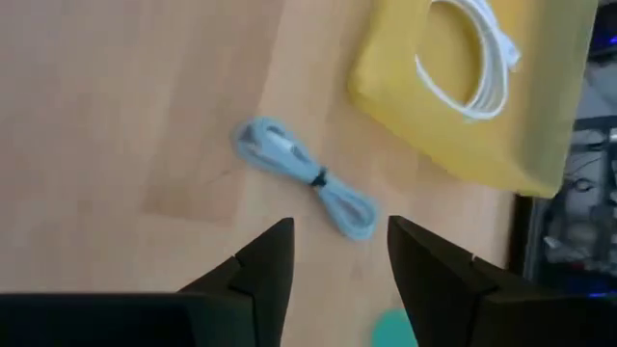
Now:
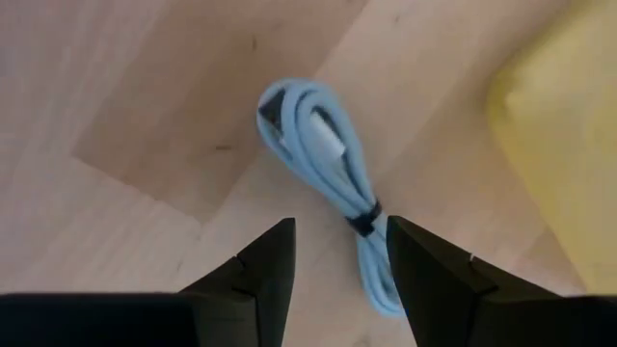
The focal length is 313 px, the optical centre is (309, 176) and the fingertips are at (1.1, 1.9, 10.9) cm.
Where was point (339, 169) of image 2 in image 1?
[292, 156]
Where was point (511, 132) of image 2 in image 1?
[371, 104]
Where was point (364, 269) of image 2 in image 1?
[330, 207]
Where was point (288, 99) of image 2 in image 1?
[253, 127]
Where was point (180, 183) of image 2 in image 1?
[208, 204]
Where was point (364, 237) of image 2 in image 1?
[323, 188]
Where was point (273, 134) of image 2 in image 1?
[251, 151]
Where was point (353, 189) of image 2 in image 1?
[304, 165]
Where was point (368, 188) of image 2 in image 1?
[313, 161]
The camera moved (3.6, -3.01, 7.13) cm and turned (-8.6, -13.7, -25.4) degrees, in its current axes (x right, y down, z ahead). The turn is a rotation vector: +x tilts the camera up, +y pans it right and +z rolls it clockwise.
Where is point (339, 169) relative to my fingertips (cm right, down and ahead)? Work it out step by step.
Same point in image 1: (292, 156)
Lens distortion: small
Corrected for the turn = (292, 156) rotated by (8.6, 13.7, 25.4) degrees = (387, 120)
Parallax in y = 120 - 169 = -49 px
Pixels from centre = 120 - 176 = -56 px
Depth = (focal length * move down - pixels from centre * move ahead) / parallax = (313 * (-3.01) - (-56) * 7.13) / (-49) = (-942.13 - (-399.28)) / (-49) = -542.85 / (-49) = 11.1 cm
Right of the camera = (x - centre x) * depth / focal length = (339 - 309) * 11.1 / 313 = 1.1 cm
Down from the camera = (y - centre y) * depth / focal length = (169 - 176) * 11.1 / 313 = -0.2 cm
From the fingertips = (right, down, depth) - fingertips = (1.1, -0.2, 11.1) - (1.1, 1.9, 10.9) = (0.0, -2.1, 0.2) cm
Is that point where the fingertips would close? no
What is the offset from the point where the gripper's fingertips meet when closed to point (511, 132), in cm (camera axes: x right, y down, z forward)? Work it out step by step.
Same point in image 1: (371, 104)
Lens distortion: small
Corrected for the turn = (371, 104) rotated by (8.6, 13.7, 25.4) degrees = (497, 101)
Parallax in y = 101 - 132 = -31 px
Pixels from centre = 101 - 176 = -75 px
Depth = (focal length * move down - pixels from centre * move ahead) / parallax = (313 * (-3.01) - (-75) * 7.13) / (-31) = (-942.13 - (-534.75)) / (-31) = -407.38 / (-31) = 13.1 cm
Right of the camera = (x - centre x) * depth / focal length = (511 - 309) * 13.1 / 313 = 8.5 cm
Down from the camera = (y - centre y) * depth / focal length = (132 - 176) * 13.1 / 313 = -1.8 cm
From the fingertips = (right, down, depth) - fingertips = (8.5, -1.8, 13.1) - (1.1, 1.9, 10.9) = (7.4, -3.7, 2.2) cm
Is that point where the fingertips would close? no
